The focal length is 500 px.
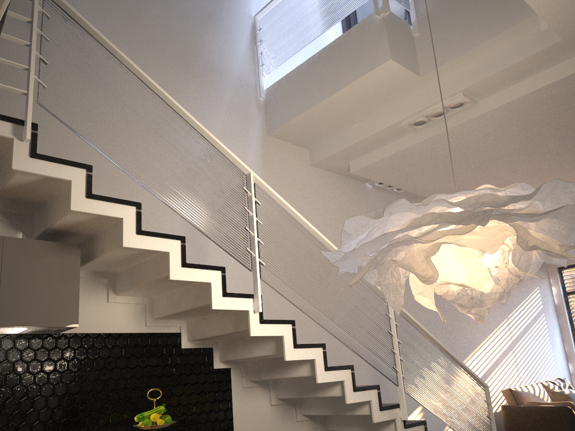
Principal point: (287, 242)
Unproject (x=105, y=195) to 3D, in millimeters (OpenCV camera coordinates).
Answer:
(-1388, -365, 3788)

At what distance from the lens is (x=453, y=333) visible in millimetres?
6704

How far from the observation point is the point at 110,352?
3505 millimetres

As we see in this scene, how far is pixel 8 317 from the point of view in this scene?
9.24 ft

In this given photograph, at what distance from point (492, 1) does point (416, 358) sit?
9.82 ft

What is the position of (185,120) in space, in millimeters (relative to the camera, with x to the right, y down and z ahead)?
(-670, -802, 3269)

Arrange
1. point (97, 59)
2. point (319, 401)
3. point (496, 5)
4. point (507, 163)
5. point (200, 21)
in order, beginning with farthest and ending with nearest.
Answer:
point (507, 163), point (200, 21), point (319, 401), point (496, 5), point (97, 59)

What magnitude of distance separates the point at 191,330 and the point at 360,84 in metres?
2.56

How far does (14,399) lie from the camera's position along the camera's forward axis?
3037 millimetres

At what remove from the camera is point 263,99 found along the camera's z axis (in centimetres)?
526

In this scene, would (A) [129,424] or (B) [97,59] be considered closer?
(B) [97,59]

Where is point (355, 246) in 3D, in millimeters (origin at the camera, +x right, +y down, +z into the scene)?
(314, 15, 2311)

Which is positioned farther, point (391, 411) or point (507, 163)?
point (507, 163)

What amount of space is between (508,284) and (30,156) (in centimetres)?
238

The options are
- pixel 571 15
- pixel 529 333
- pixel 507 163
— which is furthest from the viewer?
pixel 529 333

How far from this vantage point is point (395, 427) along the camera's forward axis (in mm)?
4133

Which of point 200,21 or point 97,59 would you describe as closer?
point 97,59

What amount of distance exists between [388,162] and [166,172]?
2.91m

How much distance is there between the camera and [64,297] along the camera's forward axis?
305 centimetres

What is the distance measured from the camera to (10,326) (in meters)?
2.82

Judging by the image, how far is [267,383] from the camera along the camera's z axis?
436cm

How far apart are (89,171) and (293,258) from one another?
1.53 metres

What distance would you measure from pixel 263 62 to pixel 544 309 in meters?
6.96
